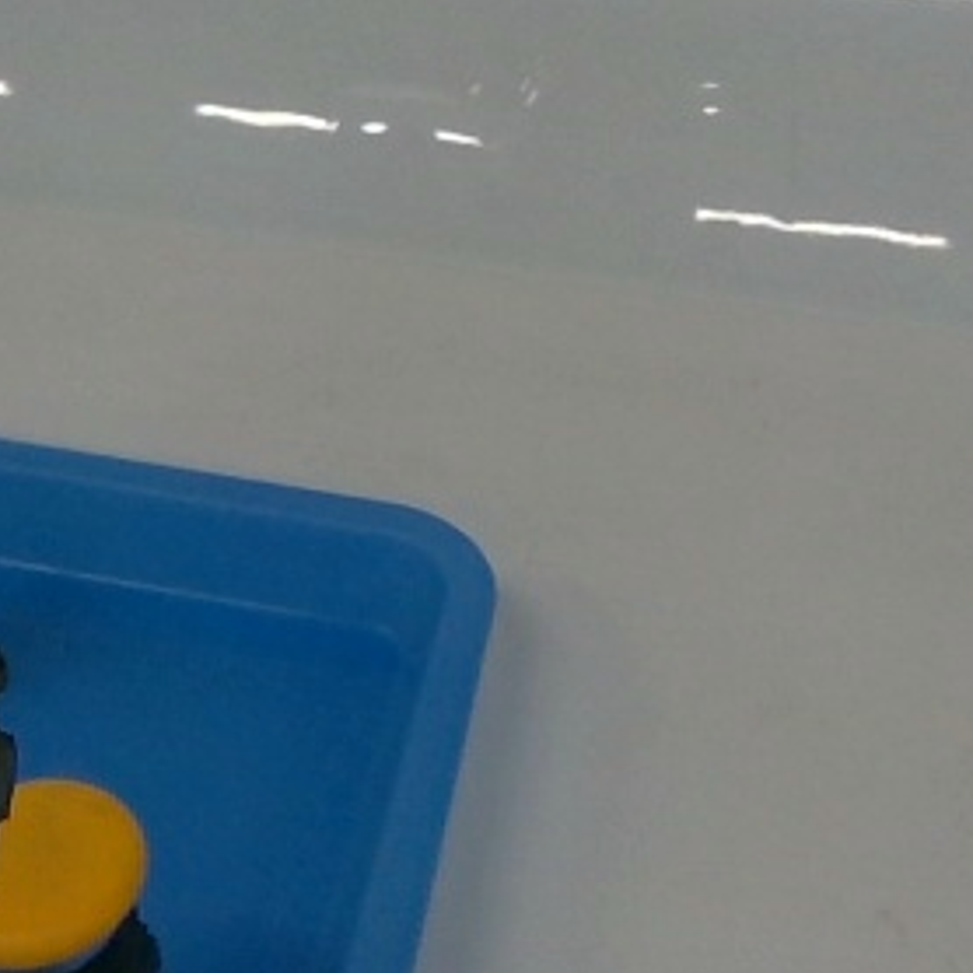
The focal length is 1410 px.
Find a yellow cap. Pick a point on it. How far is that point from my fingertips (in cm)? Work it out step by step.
Where the fingertips would meet: pixel (571, 723), depth ≈ 10.1 cm
Yellow cap: pixel (64, 883), depth ≈ 24.7 cm
Forward = object depth − fingertip depth = 24.7 − 10.1 = 14.6 cm
Right of the fingertips ≈ -7.6 cm
Down from the fingertips ≈ 6.1 cm
Total distance = √(forward² + right² + down²) = √(14.6² + (-7.6)² + 6.1²) = 17.6 cm
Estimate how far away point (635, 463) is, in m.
0.49
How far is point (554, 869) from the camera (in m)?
0.35
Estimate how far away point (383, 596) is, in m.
0.41
